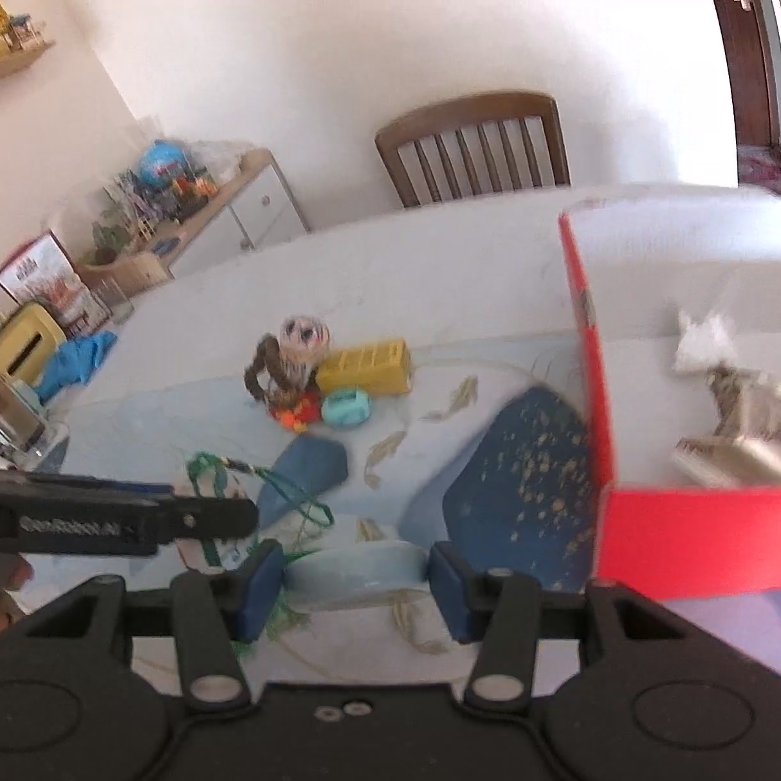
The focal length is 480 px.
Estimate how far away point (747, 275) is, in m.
0.242
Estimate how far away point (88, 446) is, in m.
0.541
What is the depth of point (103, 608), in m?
0.073
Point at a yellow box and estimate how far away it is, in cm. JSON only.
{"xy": [377, 370], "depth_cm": 36.2}
